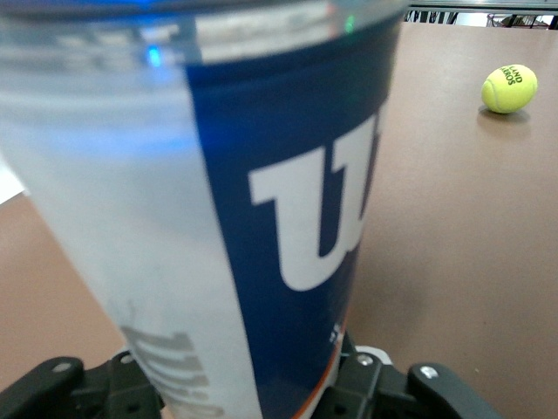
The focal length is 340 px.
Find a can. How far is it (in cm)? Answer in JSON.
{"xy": [261, 218], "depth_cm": 7.5}
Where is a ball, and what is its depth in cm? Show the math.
Pixel: (508, 88)
Edge pixels: (509, 65), (509, 113)
Size in pixels = 113 − 65 = 48 px
Actual size ≈ 6.7 cm
Distance from the camera = focal length × actual size ÷ size in pixels = 340 × 6.7 ÷ 48 = 47.5 cm
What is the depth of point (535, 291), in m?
0.261
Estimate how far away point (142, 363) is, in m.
0.097
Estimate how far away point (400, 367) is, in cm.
22.1
